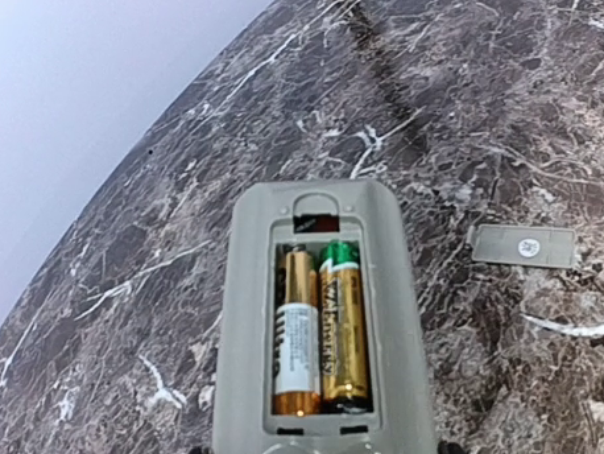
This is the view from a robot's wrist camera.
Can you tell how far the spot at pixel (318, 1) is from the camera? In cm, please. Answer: ~57.4 centimetres
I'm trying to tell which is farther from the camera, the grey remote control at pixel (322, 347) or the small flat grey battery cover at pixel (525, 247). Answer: the small flat grey battery cover
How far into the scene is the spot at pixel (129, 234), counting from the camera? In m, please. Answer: ~0.434 metres
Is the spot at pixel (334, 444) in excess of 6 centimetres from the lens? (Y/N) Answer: Y
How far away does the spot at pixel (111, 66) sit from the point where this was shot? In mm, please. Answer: ~554 millimetres
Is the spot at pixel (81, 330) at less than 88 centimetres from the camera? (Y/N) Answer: Y
